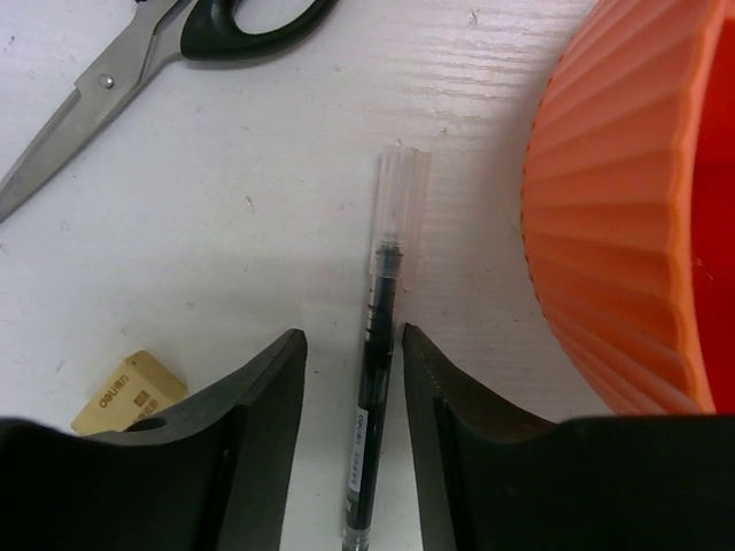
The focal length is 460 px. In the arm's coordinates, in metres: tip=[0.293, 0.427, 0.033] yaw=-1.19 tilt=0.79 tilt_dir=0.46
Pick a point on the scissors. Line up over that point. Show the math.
Scissors: at (167, 31)
Spot straight below the gripper: (354, 335)
Error right in the picture ≈ -0.055 m
Error up in the picture ≈ 0.096 m
Picture right, in the arm's axes = (cos(yaw), sin(yaw)) = (cos(-1.19), sin(-1.19)) = (0.372, -0.928)
Picture up, in the arm's axes = (-sin(yaw), cos(yaw)) = (0.928, 0.372)
Move = error right × picture right + error up × picture up = -0.055 × (0.372, -0.928) + 0.096 × (0.928, 0.372) = (0.069, 0.087) m
New position = tip + move = (0.293, 0.427) + (0.069, 0.087) = (0.362, 0.514) m
Length of the move = √(0.069² + 0.087²) = 0.111 m
Already lined up (within 0.02 m)? 0.111 ≥ 0.02, so no
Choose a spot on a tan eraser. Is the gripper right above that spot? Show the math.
Tan eraser: at (141, 387)
Spot straight below the gripper: (354, 335)
Error right in the picture ≈ -0.070 m
Error up in the picture ≈ -0.015 m
Picture right, in the arm's axes = (cos(yaw), sin(yaw)) = (cos(-1.19), sin(-1.19)) = (0.372, -0.928)
Picture up, in the arm's axes = (-sin(yaw), cos(yaw)) = (0.928, 0.372)
Move = error right × picture right + error up × picture up = -0.070 × (0.372, -0.928) + (-0.015) × (0.928, 0.372) = (-0.040, 0.059) m
New position = tip + move = (0.293, 0.427) + (-0.040, 0.059) = (0.253, 0.486) m
Length of the move = √((-0.040)² + 0.059²) = 0.071 m
Lined up (within 0.02 m)? 0.071 ≥ 0.02, so no
